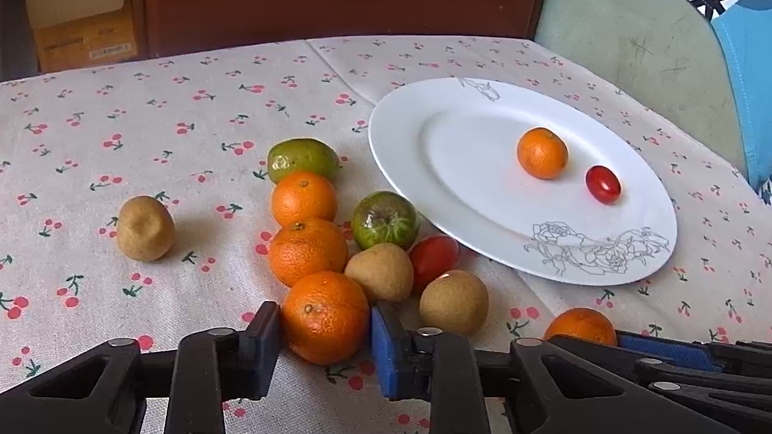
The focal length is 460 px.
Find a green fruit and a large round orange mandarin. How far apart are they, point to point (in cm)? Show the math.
Green fruit: at (384, 216), depth ≈ 18.8 cm
Large round orange mandarin: at (326, 310), depth ≈ 14.4 cm
Difference across the image ≈ 3.7 cm
Depth difference = 18.8 - 14.4 = 4.4 cm
Distance = √(difference across the image² + depth difference²) = √(3.7² + 4.4²) = 5.7 cm
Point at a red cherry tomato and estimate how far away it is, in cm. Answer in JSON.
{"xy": [602, 183], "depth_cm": 24.1}
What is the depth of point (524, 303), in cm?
18.8
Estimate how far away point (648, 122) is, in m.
0.361
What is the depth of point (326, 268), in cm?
17.2
